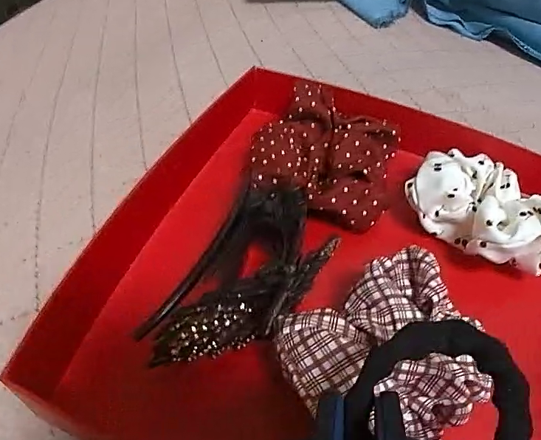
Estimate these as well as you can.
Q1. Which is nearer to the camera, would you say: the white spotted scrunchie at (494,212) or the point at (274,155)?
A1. The white spotted scrunchie at (494,212).

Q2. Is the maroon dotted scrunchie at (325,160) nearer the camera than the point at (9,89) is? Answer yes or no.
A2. Yes.

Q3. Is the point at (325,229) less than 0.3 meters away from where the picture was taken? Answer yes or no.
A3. Yes.

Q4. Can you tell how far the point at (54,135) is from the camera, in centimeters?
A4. About 29.5 centimeters.

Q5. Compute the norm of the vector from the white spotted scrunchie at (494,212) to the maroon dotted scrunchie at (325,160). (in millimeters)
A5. About 91 millimeters.

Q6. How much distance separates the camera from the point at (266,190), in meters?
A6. About 0.202 meters.

